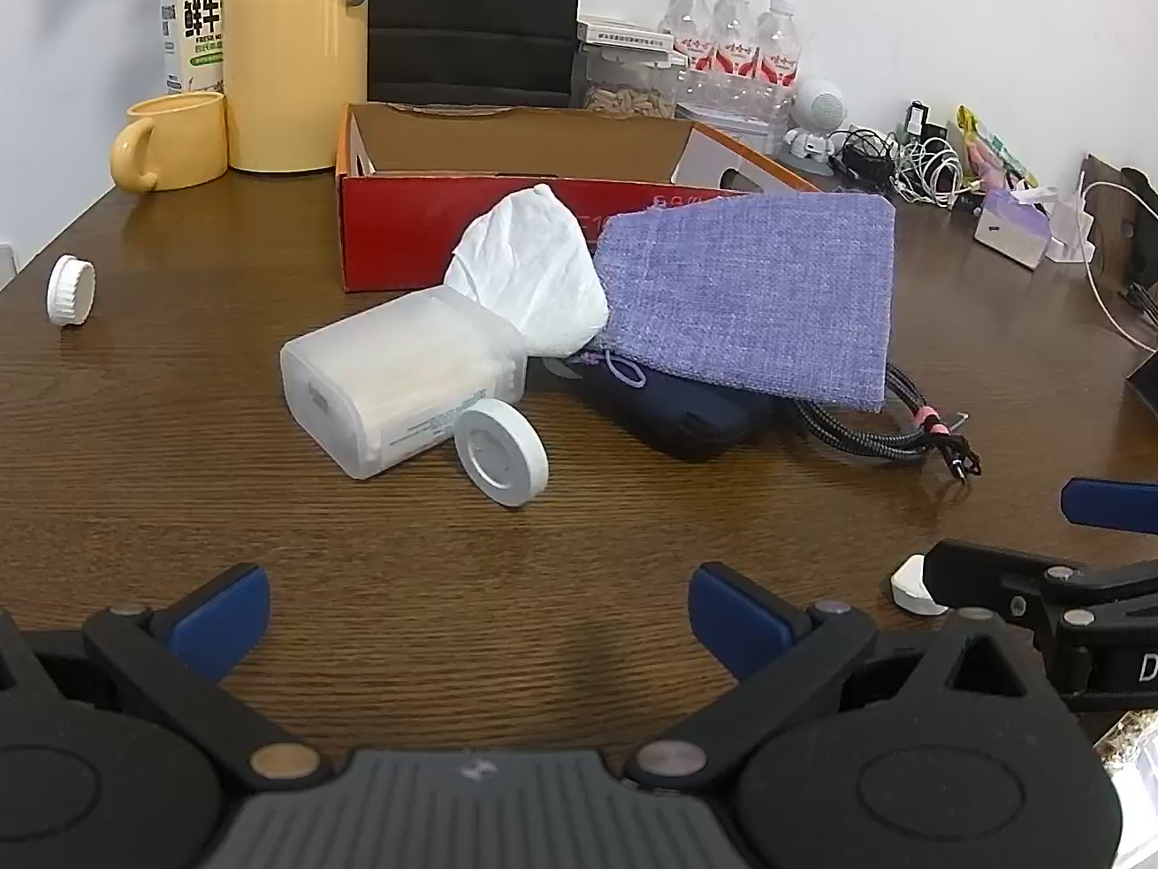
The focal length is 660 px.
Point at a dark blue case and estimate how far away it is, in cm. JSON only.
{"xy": [679, 413], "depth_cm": 26.4}
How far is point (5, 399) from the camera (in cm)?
28.0
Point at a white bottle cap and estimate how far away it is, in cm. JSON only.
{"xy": [71, 289], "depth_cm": 30.9}
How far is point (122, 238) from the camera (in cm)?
44.9
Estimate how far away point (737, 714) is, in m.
0.067
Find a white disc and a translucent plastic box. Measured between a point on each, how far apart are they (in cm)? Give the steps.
White disc: at (499, 454), depth ≈ 23.3 cm
Translucent plastic box: at (386, 381), depth ≈ 24.9 cm
Difference in the image plane ≈ 5.0 cm
Depth difference = 24.9 − 23.3 = 1.6 cm
Straight-line distance = √(difference in the image plane² + depth difference²) = √(5.0² + 1.6²) = 5.2 cm
